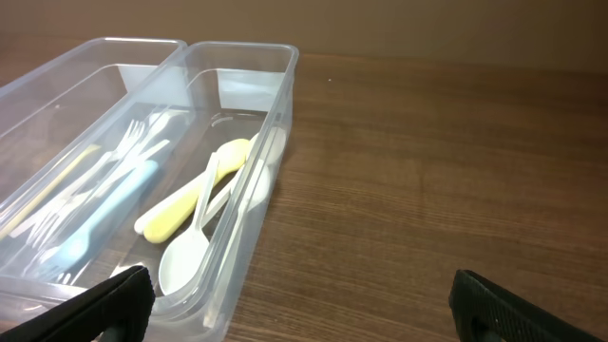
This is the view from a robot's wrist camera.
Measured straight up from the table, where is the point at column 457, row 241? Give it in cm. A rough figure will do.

approximately 0 cm

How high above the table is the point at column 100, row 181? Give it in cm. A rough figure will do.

approximately 0 cm

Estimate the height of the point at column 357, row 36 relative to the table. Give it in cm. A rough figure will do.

approximately 3 cm

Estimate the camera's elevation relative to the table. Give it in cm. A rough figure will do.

approximately 23 cm

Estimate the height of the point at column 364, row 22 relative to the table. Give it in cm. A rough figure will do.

approximately 6 cm

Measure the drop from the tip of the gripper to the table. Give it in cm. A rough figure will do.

approximately 14 cm

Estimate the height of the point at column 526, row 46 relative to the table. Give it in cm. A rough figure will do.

approximately 4 cm

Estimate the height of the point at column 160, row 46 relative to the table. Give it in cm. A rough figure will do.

approximately 9 cm

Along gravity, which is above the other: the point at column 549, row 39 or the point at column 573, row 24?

the point at column 573, row 24

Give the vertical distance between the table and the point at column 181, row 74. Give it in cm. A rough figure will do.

approximately 6 cm

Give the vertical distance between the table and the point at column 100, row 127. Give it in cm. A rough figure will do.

approximately 7 cm

